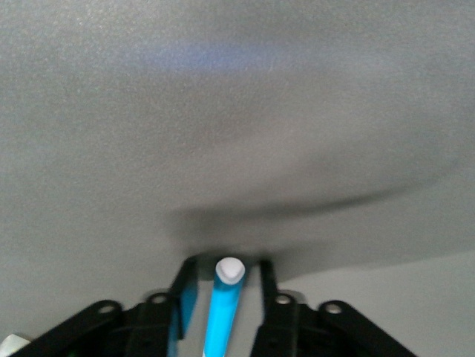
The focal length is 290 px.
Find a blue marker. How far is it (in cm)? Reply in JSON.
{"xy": [230, 268], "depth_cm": 14.2}
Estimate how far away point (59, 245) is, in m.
0.142
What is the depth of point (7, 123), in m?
0.104
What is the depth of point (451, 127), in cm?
10.2
